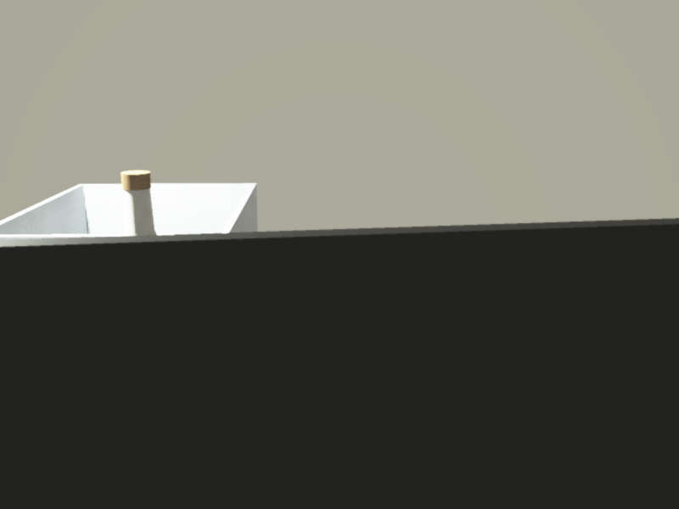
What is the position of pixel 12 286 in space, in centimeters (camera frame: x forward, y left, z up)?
(46.2, 21.2, -2.1)

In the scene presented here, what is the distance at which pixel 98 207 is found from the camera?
1.216 metres

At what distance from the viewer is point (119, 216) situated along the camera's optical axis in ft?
4.007

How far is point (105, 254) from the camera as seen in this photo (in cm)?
46.5

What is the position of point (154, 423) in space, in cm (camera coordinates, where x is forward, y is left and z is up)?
(49.9, 13.0, -11.9)

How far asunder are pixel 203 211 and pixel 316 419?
763 millimetres

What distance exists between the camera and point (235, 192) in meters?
1.217

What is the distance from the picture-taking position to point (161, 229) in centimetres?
122.9

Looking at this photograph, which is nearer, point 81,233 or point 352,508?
point 352,508

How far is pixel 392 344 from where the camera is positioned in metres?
0.512

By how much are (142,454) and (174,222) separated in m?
0.763

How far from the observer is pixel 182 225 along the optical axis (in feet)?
4.029

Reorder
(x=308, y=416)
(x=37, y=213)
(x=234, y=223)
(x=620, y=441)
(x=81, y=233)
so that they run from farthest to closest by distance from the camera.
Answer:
(x=81, y=233) > (x=37, y=213) > (x=234, y=223) > (x=620, y=441) > (x=308, y=416)

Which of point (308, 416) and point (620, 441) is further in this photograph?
point (620, 441)

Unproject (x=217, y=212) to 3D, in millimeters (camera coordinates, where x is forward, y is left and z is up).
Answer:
(1224, 209, 72)

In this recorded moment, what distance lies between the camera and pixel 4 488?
0.495m

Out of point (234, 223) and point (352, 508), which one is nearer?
point (352, 508)

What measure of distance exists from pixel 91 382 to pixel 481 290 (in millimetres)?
279

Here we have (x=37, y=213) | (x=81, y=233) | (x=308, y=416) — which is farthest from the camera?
(x=81, y=233)

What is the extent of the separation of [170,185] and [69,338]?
0.763m

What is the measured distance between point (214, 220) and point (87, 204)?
21.5 centimetres

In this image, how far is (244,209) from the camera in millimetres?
1032

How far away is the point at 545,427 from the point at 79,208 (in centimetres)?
89.6
